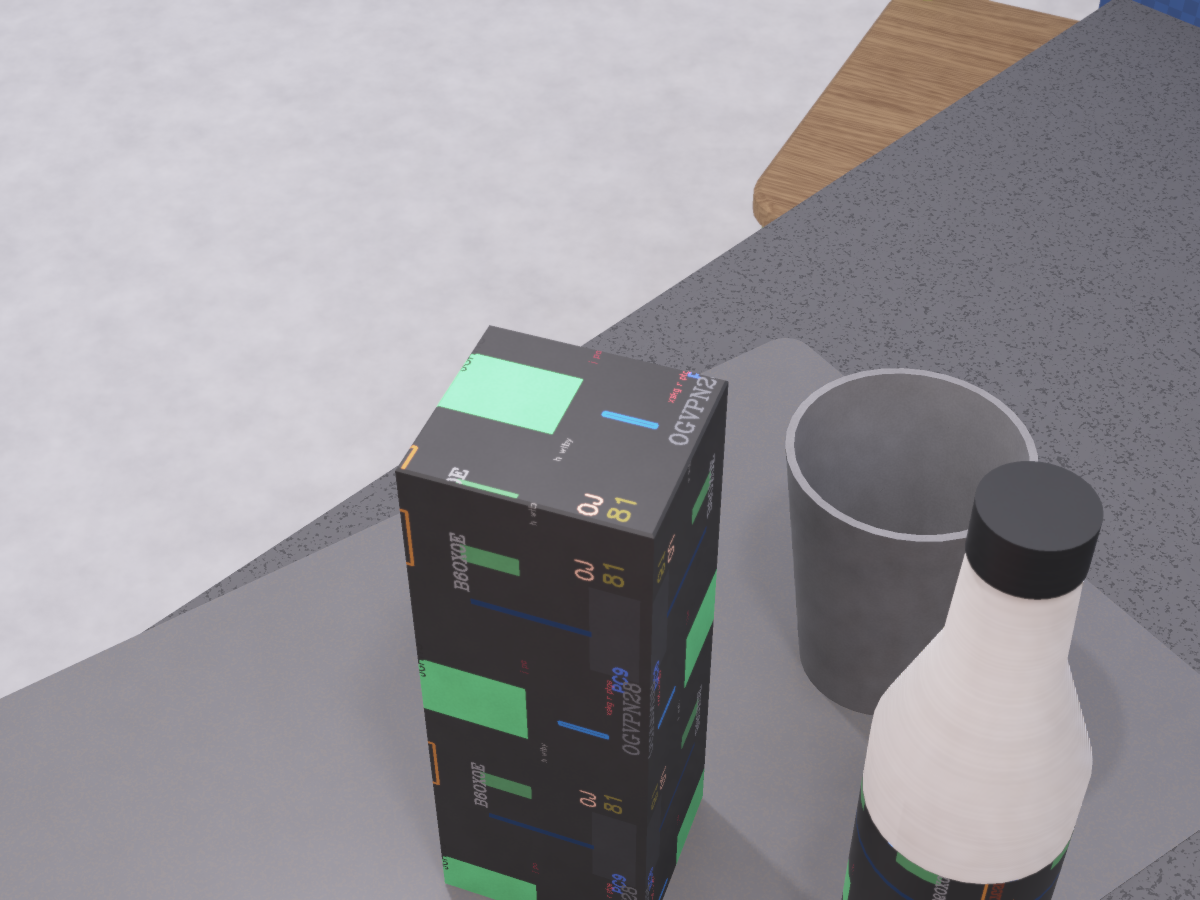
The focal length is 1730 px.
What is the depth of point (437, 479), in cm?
45.8
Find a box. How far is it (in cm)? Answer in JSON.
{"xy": [565, 614], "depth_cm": 47.6}
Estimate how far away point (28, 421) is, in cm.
192.8
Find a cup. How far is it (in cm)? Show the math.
Position in the image: (893, 481)
Opposite edges: (799, 644), (949, 376)
Apparent span = √((949 − 799)² + (644 − 376)²) = 307 px
True span ≈ 11.6 cm
Depth = focal length × true span ÷ apparent span = 1730 × 11.6 ÷ 307 = 65.4 cm
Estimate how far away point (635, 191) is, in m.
2.24
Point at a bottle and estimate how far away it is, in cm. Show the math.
Position in the image: (987, 712)
Opposite edges: (901, 673), (1079, 704)
Apparent span = √((1079 − 901)² + (704 − 673)²) = 181 px
True span ≈ 4.7 cm
Depth = focal length × true span ÷ apparent span = 1730 × 4.7 ÷ 181 = 44.9 cm
